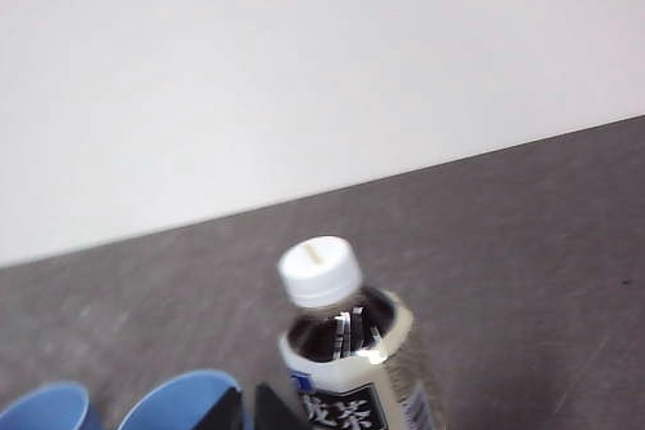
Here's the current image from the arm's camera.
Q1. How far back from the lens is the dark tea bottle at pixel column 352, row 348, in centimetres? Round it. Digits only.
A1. 24

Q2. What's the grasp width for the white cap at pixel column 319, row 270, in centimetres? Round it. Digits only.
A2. 3

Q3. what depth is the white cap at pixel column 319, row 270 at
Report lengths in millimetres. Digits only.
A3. 240

